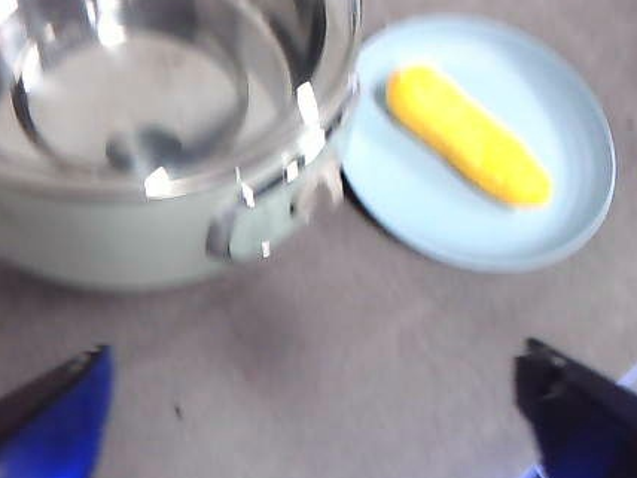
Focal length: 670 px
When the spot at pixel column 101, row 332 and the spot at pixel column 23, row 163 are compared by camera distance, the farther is the spot at pixel column 101, row 332.
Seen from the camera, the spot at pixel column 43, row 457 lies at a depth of 8.7 centimeters.
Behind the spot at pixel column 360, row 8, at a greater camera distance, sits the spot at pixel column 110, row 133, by 7.2 centimeters.
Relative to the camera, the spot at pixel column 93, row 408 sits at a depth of 10.3 centimeters.
